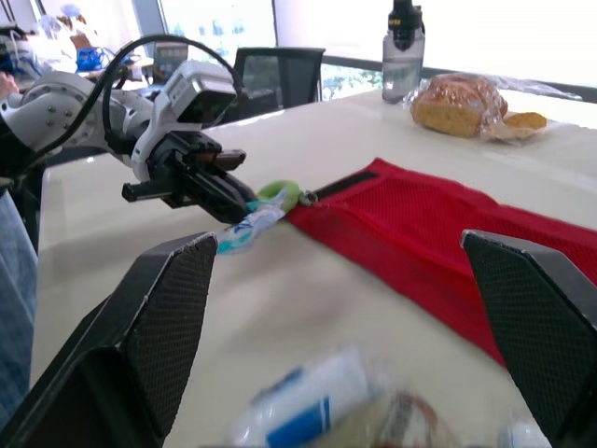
Comparing the spot at pixel 275,318 with the spot at pixel 197,318, the nearer to the camera is the spot at pixel 197,318.
Of the two, the spot at pixel 367,177 and the spot at pixel 45,175, the one nearest the camera is the spot at pixel 367,177.
The distance separating the spot at pixel 197,318 and the spot at pixel 91,224 is roughly 41 centimetres.
The camera is separated from the spot at pixel 304,330 by 27 centimetres.
In this image, the depth of the spot at pixel 47,297 is roughly 33 centimetres.
The distance of the spot at pixel 304,330 from the spot at pixel 275,318 is about 3 centimetres.
